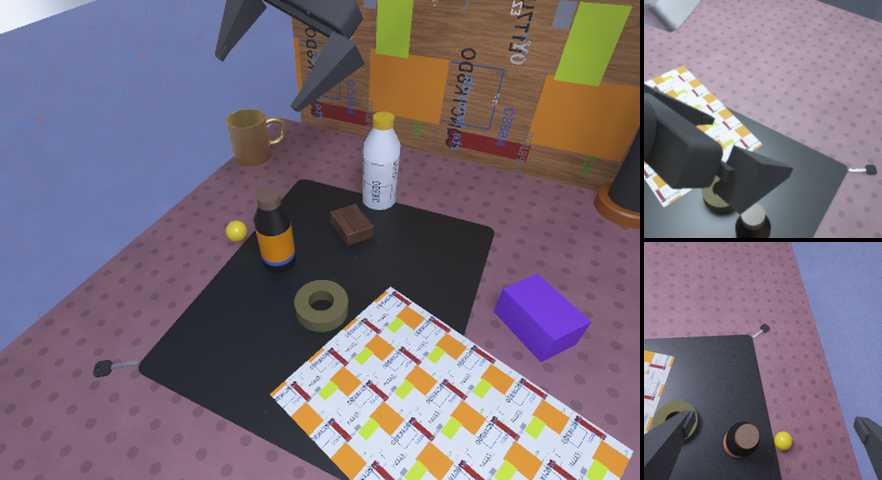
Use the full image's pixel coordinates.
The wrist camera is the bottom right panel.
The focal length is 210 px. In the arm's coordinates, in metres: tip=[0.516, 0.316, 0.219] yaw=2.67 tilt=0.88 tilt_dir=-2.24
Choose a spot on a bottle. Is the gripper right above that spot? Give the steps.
Bottle: pixel (742, 439)
Where the gripper would land, going straight down: (742, 438)
Error right in the picture ≈ 0.000 m
Error up in the picture ≈ -0.002 m
Picture right, in the arm's axes = (cos(yaw), sin(yaw)) = (cos(2.67), sin(2.67)) = (-0.891, 0.454)
Picture up, in the arm's axes = (-sin(yaw), cos(yaw)) = (-0.454, -0.891)
Move = error right × picture right + error up × picture up = 0.000 × (-0.891, 0.454) + (-0.002) × (-0.454, -0.891) = (0.001, 0.002) m
Target = tip + move = (0.516, 0.316) + (0.001, 0.002) = (0.517, 0.318) m
Distance to move = √(0.001² + 0.002²) = 0.002 m
Lined up (within 0.02 m)? 0.002 < 0.02, so yes
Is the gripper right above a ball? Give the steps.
Ball: pixel (783, 440)
Where the gripper would land, going straight down: (742, 438)
Error right in the picture ≈ 0.083 m
Error up in the picture ≈ 0.009 m
Picture right, in the arm's axes = (cos(yaw), sin(yaw)) = (cos(2.67), sin(2.67)) = (-0.891, 0.454)
Picture up, in the arm's axes = (-sin(yaw), cos(yaw)) = (-0.454, -0.891)
Move = error right × picture right + error up × picture up = 0.083 × (-0.891, 0.454) + 0.009 × (-0.454, -0.891) = (-0.078, 0.030) m
Target = tip + move = (0.516, 0.316) + (-0.078, 0.030) = (0.438, 0.346) m
Distance to move = √((-0.078)² + 0.030²) = 0.084 m
Lined up (within 0.02 m)? 0.084 ≥ 0.02, so no
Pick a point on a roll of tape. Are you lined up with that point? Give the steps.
Roll of tape: pixel (673, 410)
Where the gripper would land, going straight down: (742, 438)
Error right in the picture ≈ -0.105 m
Error up in the picture ≈ 0.046 m
Picture right, in the arm's axes = (cos(yaw), sin(yaw)) = (cos(2.67), sin(2.67)) = (-0.891, 0.454)
Picture up, in the arm's axes = (-sin(yaw), cos(yaw)) = (-0.454, -0.891)
Move = error right × picture right + error up × picture up = -0.105 × (-0.891, 0.454) + 0.046 × (-0.454, -0.891) = (0.073, -0.089) m
Target = tip + move = (0.516, 0.316) + (0.073, -0.089) = (0.589, 0.227) m
Distance to move = √(0.073² + (-0.089)²) = 0.115 m
Lined up (within 0.02 m)? 0.115 ≥ 0.02, so no
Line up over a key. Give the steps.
Key: pixel (763, 329)
Where the gripper would land, going straight down: (742, 438)
Error right in the picture ≈ 0.042 m
Error up in the picture ≈ 0.253 m
Picture right, in the arm's axes = (cos(yaw), sin(yaw)) = (cos(2.67), sin(2.67)) = (-0.891, 0.454)
Picture up, in the arm's axes = (-sin(yaw), cos(yaw)) = (-0.454, -0.891)
Move = error right × picture right + error up × picture up = 0.042 × (-0.891, 0.454) + 0.253 × (-0.454, -0.891) = (-0.152, -0.206) m
Target = tip + move = (0.516, 0.316) + (-0.152, -0.206) = (0.364, 0.110) m
Distance to move = √((-0.152)² + (-0.206)²) = 0.256 m
Lined up before moving (within 0.02 m)? 0.256 ≥ 0.02, so no
